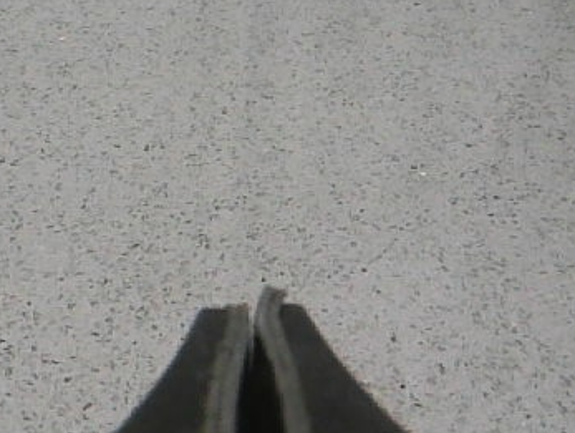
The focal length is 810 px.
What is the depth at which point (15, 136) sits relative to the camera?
370 mm

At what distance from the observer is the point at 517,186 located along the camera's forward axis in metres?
0.367

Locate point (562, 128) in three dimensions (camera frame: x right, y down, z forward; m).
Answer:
(0.131, -0.042, 0.395)

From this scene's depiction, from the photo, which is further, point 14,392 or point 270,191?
point 270,191

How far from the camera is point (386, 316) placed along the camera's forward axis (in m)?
0.315

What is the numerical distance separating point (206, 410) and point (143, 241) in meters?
0.253

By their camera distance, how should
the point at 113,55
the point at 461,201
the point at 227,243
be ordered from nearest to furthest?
1. the point at 227,243
2. the point at 461,201
3. the point at 113,55

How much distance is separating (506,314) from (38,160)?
0.209 meters

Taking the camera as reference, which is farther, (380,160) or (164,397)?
(380,160)

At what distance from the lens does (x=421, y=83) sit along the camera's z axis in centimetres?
41.3

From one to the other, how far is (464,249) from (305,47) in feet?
0.491

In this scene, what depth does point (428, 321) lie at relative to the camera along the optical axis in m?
0.315

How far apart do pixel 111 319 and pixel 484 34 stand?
0.261 meters

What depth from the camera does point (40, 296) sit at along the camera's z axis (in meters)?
0.312

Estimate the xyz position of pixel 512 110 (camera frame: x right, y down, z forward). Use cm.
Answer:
(11.0, -5.2, 40.2)

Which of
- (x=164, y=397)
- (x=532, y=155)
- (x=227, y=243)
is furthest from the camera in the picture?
(x=532, y=155)

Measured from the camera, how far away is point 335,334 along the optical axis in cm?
30.8

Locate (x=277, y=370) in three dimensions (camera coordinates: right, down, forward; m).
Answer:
(-0.001, 0.018, 0.096)

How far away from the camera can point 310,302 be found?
317mm

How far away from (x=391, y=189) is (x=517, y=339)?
0.085 metres

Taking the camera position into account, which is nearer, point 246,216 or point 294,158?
point 246,216

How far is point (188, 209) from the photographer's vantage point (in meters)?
0.346

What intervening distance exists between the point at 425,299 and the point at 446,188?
63 mm
